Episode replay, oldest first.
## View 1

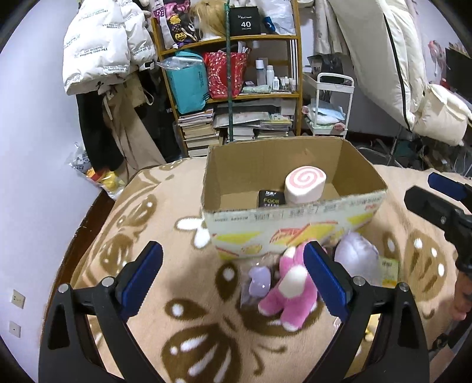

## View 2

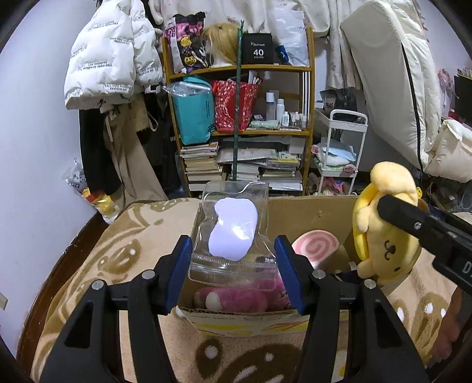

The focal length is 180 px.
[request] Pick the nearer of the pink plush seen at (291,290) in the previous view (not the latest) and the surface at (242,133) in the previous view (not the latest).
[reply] The pink plush seen at (291,290) in the previous view (not the latest)
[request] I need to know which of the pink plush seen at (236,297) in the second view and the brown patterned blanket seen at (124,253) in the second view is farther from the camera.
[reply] The brown patterned blanket
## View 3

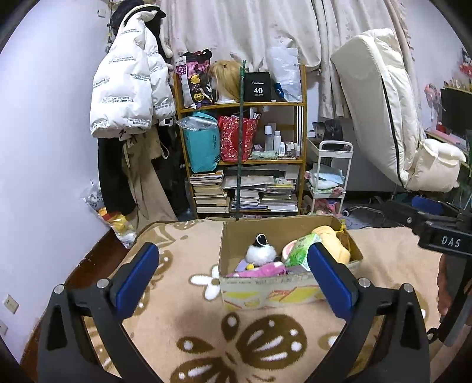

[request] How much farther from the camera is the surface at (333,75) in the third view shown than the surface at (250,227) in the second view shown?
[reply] 0.711 meters
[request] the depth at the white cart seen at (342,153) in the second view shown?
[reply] 0.741 meters
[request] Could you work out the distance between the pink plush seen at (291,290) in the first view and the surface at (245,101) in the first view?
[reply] 0.922 meters
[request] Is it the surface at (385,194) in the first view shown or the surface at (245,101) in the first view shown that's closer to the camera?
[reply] The surface at (385,194) in the first view shown
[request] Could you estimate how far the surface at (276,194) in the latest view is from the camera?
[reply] 1.117 meters
